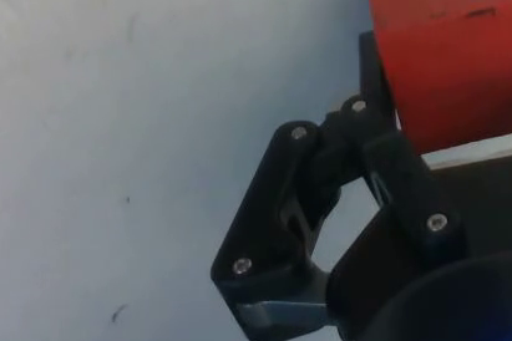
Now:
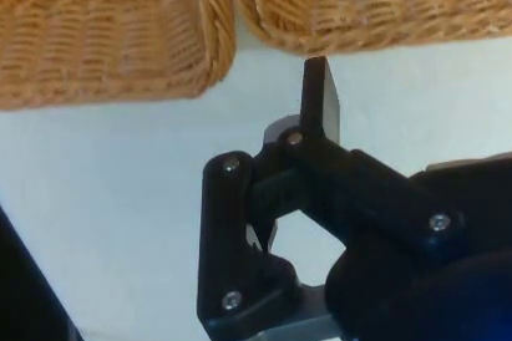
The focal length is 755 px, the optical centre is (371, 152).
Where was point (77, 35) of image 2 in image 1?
out of view
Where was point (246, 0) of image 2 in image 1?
out of view
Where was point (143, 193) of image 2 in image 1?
out of view
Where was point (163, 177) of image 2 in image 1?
out of view
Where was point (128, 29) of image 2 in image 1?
out of view
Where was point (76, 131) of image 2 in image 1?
out of view
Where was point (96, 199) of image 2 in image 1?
out of view
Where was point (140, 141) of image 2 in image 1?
out of view
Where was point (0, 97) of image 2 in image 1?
out of view
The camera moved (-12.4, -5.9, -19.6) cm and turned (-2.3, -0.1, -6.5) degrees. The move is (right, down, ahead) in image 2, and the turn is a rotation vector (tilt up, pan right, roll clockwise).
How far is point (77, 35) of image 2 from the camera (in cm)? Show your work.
Match in image 1: out of view, so can't triangulate
Depth ~ 41.1 cm
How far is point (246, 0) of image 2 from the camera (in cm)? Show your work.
Match in image 1: out of view, so can't triangulate
Depth ~ 35.3 cm
